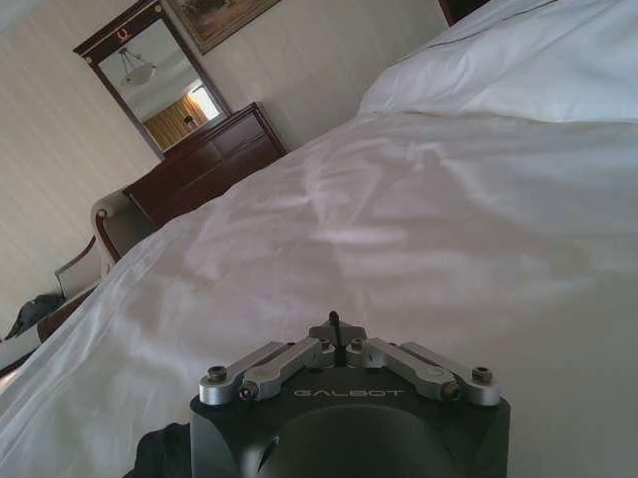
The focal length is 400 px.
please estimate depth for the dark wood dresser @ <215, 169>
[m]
It's about 2.87 m away.

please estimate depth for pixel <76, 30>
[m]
It's about 2.91 m away.

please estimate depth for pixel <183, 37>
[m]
It's about 2.96 m away.

